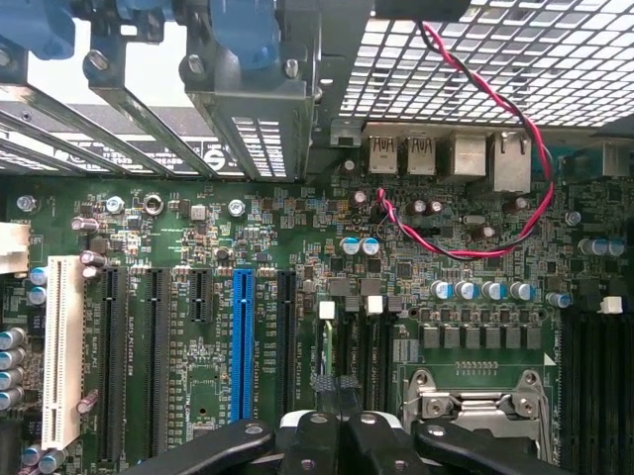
how far away is the surface at x=627, y=319 from the surface at x=378, y=332
(Unit: cm)
12.8
The surface at x=213, y=310 is how far from the surface at x=570, y=183 (cm)?
19.3
What depth does the camera see the surface at x=570, y=183 at (cm)?
20.0
how far the surface at x=23, y=41 from the surface at x=299, y=152
(Unit: cm)
8.1
